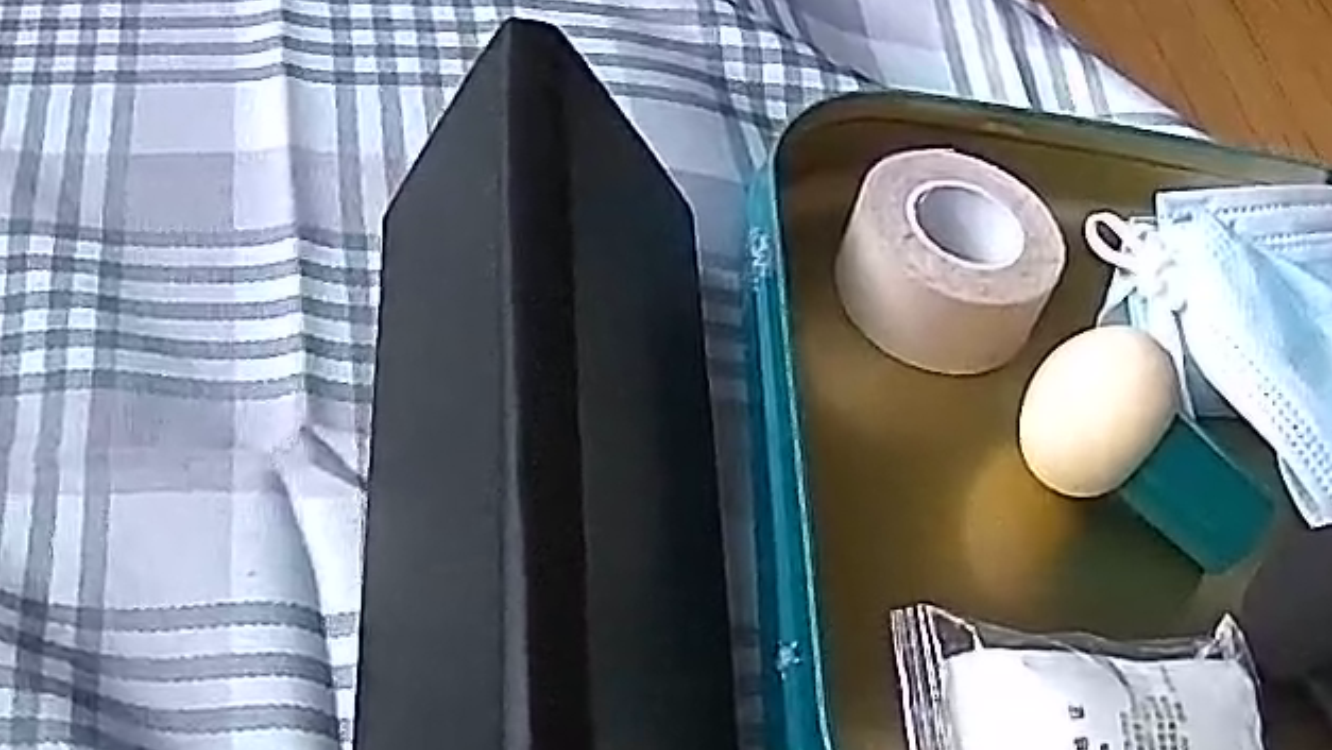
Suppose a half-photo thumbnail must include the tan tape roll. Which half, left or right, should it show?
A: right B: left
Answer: A: right
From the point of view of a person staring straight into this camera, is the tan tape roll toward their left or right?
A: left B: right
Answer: A: left
